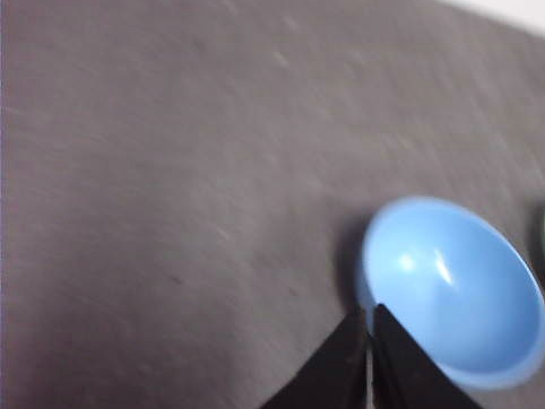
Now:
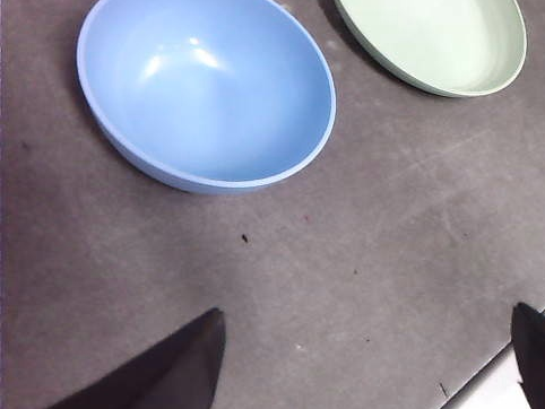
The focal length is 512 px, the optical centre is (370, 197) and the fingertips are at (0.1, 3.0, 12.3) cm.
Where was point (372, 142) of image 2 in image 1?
out of view
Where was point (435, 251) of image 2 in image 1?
out of view
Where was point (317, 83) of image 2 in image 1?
[528, 315]
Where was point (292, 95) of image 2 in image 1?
[503, 321]
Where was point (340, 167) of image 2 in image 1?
[525, 402]
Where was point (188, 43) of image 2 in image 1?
[434, 259]
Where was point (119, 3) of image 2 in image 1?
[400, 217]
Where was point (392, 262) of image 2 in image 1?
out of view
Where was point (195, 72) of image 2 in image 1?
[432, 282]
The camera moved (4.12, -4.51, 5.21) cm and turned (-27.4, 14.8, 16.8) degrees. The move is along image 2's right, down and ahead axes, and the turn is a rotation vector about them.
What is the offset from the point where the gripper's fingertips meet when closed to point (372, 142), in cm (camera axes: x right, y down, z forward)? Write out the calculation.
Match in image 1: out of view, so can't triangulate
Depth by eye ≈ 38.3 cm
Right of the camera = (x − centre x) × depth / focal length = (372 − 370) × 38.3 / 512 = 0.1 cm
Down from the camera = (y − centre y) × depth / focal length = (142 − 197) × 38.3 / 512 = -4.1 cm
Offset = (right, down, depth) − fingertips = (0.1, -4.1, 38.3) − (0.1, 3.0, 12.3) = (0.0, -7.1, 26.0) cm
If I closed now, would that point be between the fingertips? no
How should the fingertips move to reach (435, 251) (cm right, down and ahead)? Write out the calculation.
Match in image 1: out of view, so can't triangulate
Depth by eye ≈ 37.1 cm
Right of the camera = (x − centre x) × depth / focal length = (435 − 370) × 37.1 / 512 = 4.7 cm
Down from the camera = (y − centre y) × depth / focal length = (251 − 197) × 37.1 / 512 = 3.9 cm
Offset = (right, down, depth) − fingertips = (4.7, 3.9, 37.1) − (0.1, 3.0, 12.3) = (4.6, 0.9, 24.8) cm
If I closed now, would that point be between the fingertips? no
